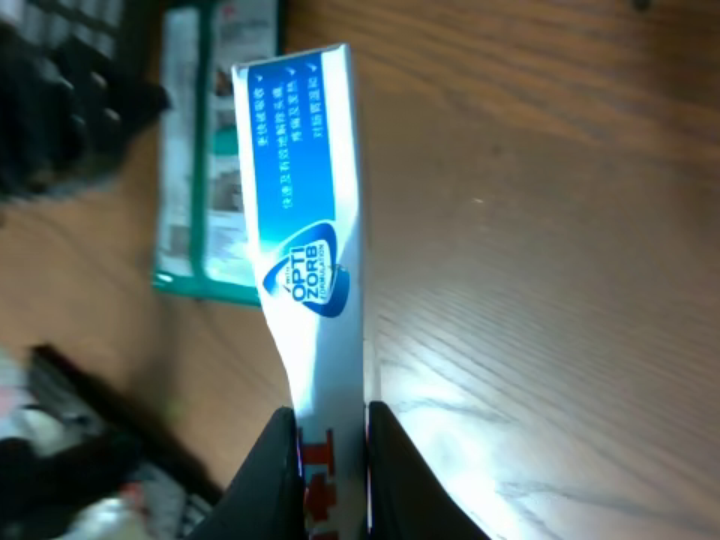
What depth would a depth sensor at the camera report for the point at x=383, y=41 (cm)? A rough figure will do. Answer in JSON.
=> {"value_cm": 35}
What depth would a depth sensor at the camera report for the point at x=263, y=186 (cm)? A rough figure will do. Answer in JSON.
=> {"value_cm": 8}
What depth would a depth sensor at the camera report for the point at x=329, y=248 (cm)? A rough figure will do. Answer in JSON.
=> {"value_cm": 8}
